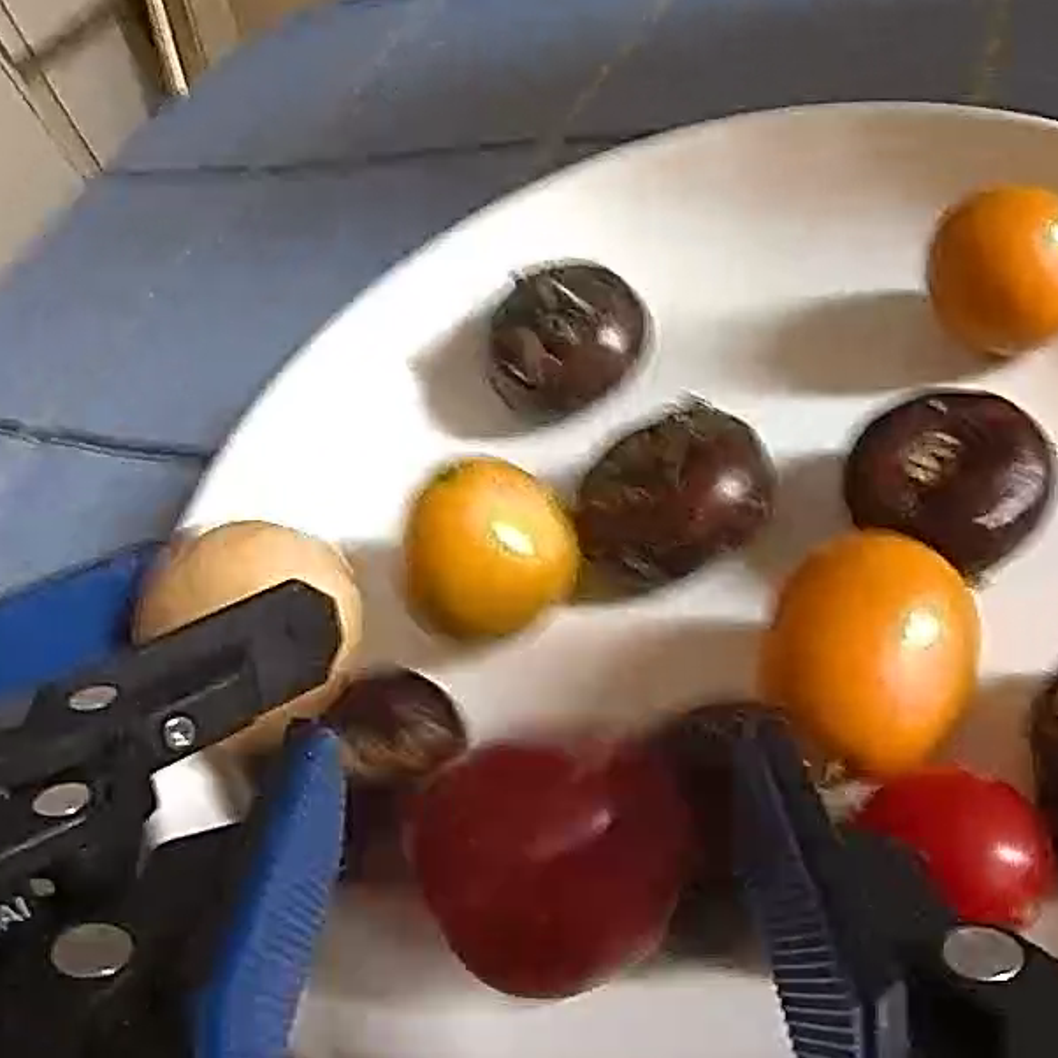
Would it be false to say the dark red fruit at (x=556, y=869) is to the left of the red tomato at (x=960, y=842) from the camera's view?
no
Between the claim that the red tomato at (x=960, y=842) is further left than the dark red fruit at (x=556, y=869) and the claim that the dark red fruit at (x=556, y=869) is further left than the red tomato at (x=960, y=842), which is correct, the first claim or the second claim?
the second claim
